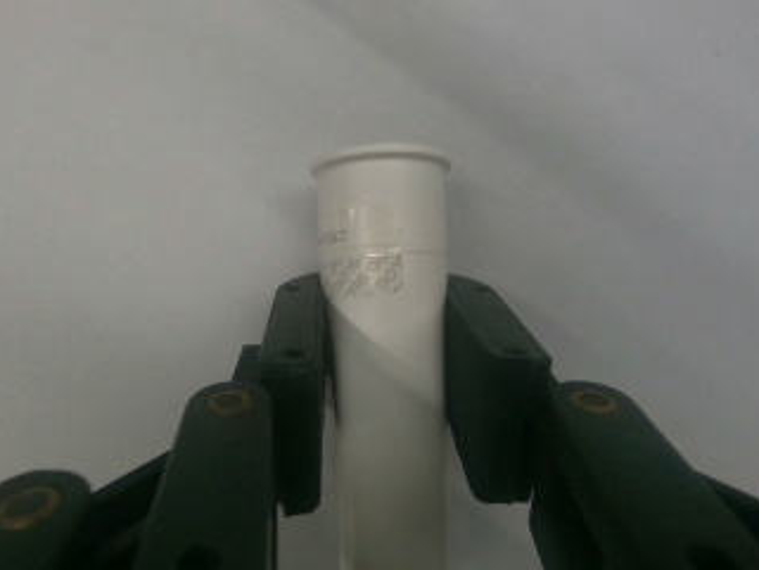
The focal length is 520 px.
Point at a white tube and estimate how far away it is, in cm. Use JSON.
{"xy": [380, 200], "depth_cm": 8.8}
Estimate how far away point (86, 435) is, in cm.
10.9
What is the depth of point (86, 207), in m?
0.112
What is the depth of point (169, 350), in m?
0.111
